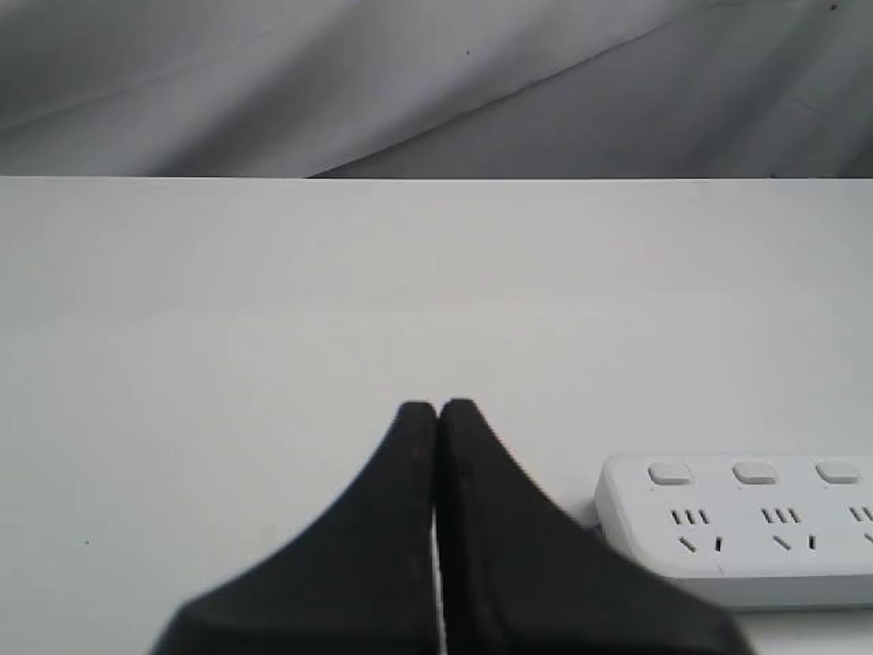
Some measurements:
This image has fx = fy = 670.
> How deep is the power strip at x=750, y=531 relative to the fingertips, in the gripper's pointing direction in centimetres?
14.1 cm
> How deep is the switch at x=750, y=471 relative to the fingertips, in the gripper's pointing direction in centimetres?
17.6 cm
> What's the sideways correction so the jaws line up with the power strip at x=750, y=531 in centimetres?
right 13.7 cm
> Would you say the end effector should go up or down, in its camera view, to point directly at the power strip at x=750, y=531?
down
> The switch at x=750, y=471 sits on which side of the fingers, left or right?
right
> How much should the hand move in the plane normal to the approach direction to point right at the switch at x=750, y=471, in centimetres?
right 15.1 cm, down 12.2 cm
